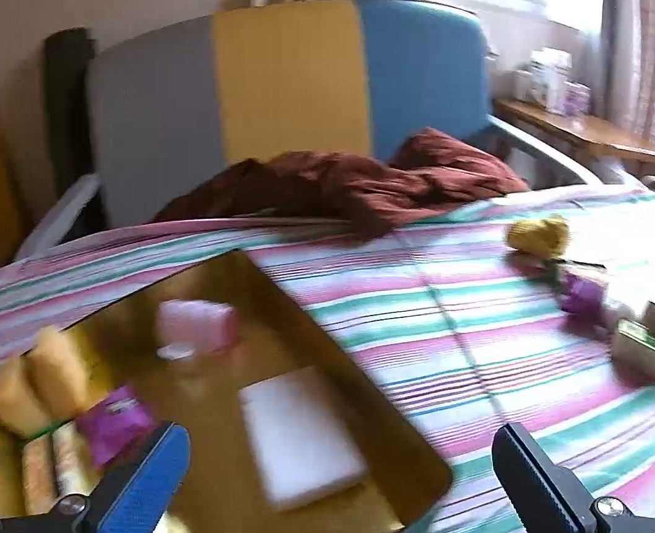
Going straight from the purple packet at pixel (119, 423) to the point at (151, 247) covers 30 centimetres.
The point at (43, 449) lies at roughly 21 centimetres from the camera.
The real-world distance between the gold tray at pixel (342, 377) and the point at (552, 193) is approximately 50 centimetres.
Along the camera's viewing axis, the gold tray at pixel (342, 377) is 26 centimetres out.
